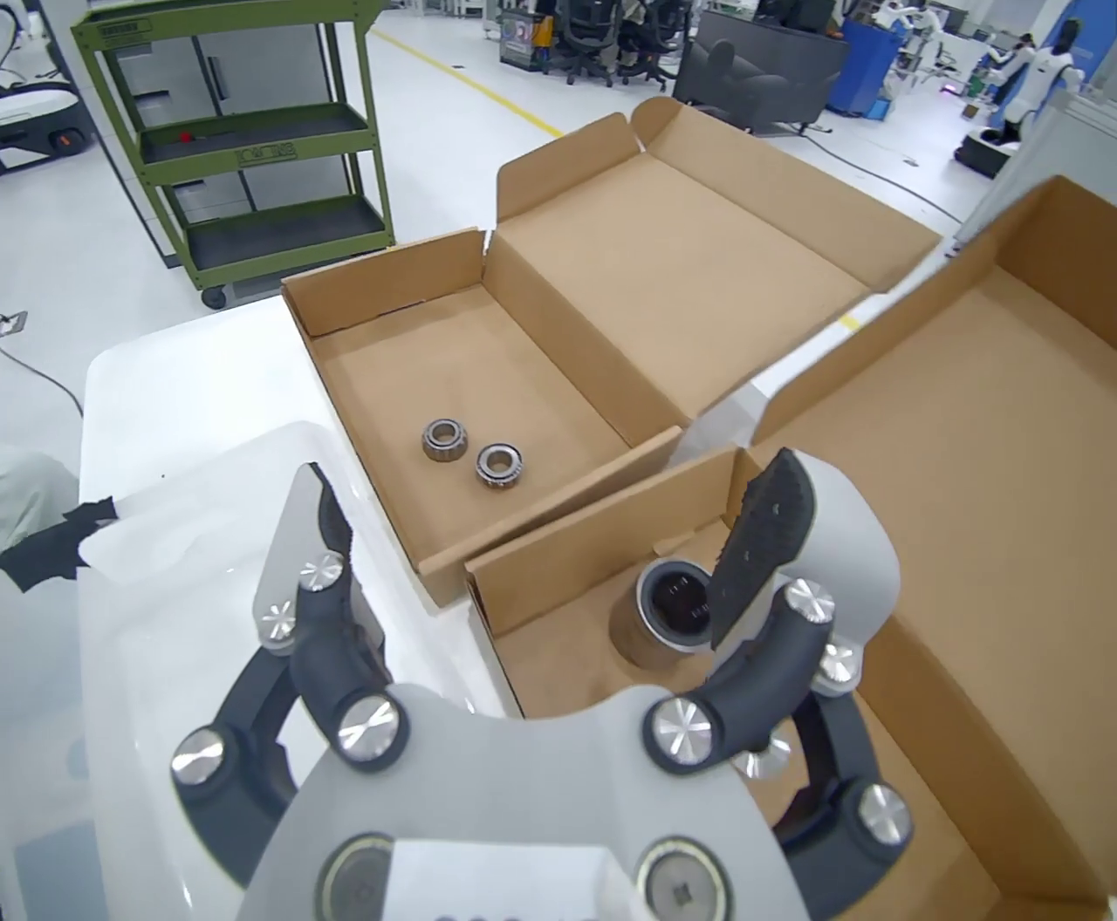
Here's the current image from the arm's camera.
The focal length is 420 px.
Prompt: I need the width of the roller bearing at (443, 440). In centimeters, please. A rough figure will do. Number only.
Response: 4

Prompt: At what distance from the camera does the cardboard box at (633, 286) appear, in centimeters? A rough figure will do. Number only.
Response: 37

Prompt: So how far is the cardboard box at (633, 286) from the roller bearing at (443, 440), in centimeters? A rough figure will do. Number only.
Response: 22

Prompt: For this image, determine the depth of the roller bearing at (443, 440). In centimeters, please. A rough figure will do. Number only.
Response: 36

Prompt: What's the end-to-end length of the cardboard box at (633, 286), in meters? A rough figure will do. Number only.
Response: 0.48

